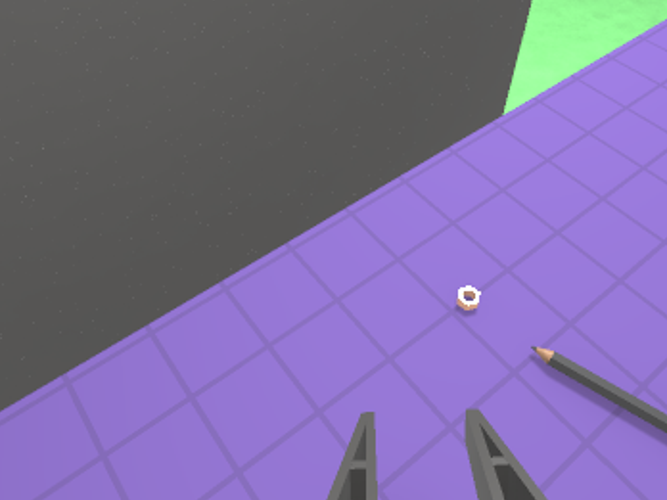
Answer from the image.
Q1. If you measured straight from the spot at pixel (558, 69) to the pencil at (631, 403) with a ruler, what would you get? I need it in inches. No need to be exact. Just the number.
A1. 59

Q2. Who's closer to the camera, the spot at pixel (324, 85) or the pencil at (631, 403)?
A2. pencil at (631, 403)

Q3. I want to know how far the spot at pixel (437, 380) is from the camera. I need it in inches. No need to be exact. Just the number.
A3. 13

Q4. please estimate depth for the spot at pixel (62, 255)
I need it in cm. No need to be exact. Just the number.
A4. 71

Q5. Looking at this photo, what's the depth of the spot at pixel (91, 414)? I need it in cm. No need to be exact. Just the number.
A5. 33

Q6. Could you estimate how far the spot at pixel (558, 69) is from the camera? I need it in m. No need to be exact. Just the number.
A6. 1.58

